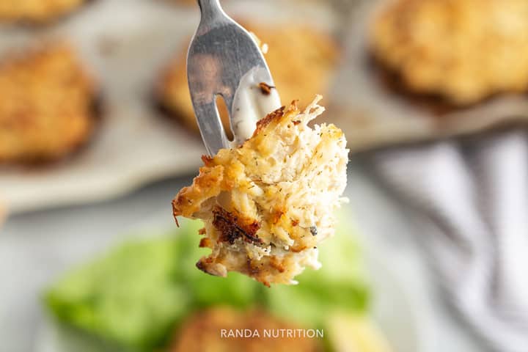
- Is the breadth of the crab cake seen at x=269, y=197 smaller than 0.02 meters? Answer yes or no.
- No
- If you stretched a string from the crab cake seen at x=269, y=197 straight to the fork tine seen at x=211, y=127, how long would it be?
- 0.03 meters
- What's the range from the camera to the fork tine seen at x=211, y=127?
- 0.30 meters
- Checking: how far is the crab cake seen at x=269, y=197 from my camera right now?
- 0.28 meters
